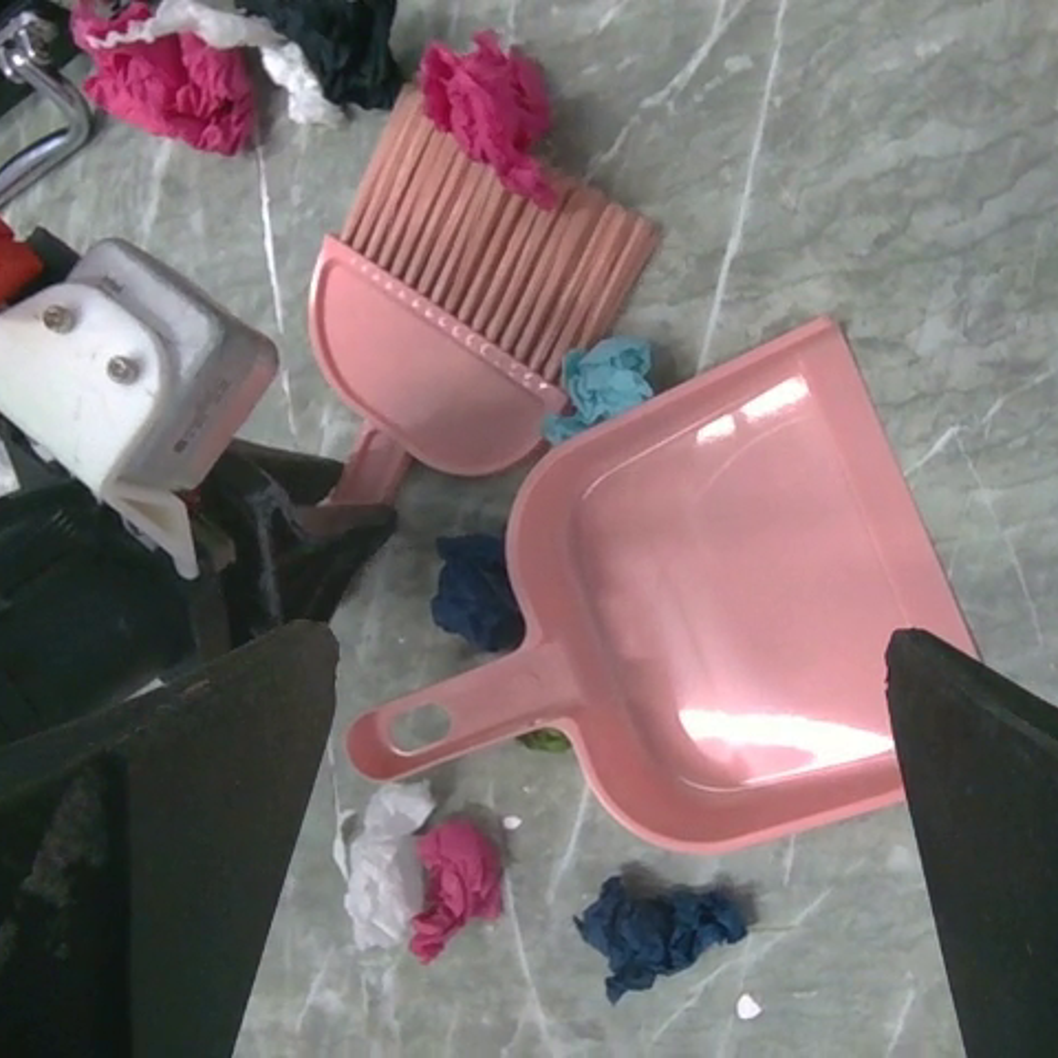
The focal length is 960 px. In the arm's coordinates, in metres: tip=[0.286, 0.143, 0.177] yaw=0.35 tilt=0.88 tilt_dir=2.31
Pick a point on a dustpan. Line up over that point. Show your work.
Dustpan: pixel (724, 567)
Going straight down, the gripper lands at: (848, 545)
Error right in the image ≈ -0.041 m
Error up in the image ≈ -0.008 m
Image right, in the arm's axes = (cos(yaw), sin(yaw)) = (cos(0.35), sin(0.35)) = (0.939, 0.343)
Image up, in the arm's axes = (-sin(yaw), cos(yaw)) = (-0.343, 0.939)
Move = error right × image right + error up × image up = -0.041 × (0.939, 0.343) + (-0.008) × (-0.343, 0.939) = (-0.036, -0.022) m
Goal = tip + move = (0.286, 0.143) + (-0.036, -0.022) = (0.250, 0.121) m
Distance to move = √((-0.036)² + (-0.022)²) = 0.042 m
Lined up already (within 0.02 m)? 0.042 ≥ 0.02, so no
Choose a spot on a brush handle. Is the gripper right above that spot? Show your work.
Brush handle: pixel (380, 461)
Going straight down, the gripper lands at: (848, 545)
Error right in the image ≈ -0.179 m
Error up in the image ≈ 0.027 m
Image right, in the arm's axes = (cos(yaw), sin(yaw)) = (cos(0.35), sin(0.35)) = (0.939, 0.343)
Image up, in the arm's axes = (-sin(yaw), cos(yaw)) = (-0.343, 0.939)
Move = error right × image right + error up × image up = -0.179 × (0.939, 0.343) + 0.027 × (-0.343, 0.939) = (-0.177, -0.036) m
Goal = tip + move = (0.286, 0.143) + (-0.177, -0.036) = (0.109, 0.107) m
Distance to move = √((-0.177)² + (-0.036)²) = 0.181 m
Lined up (within 0.02 m)? 0.181 ≥ 0.02, so no
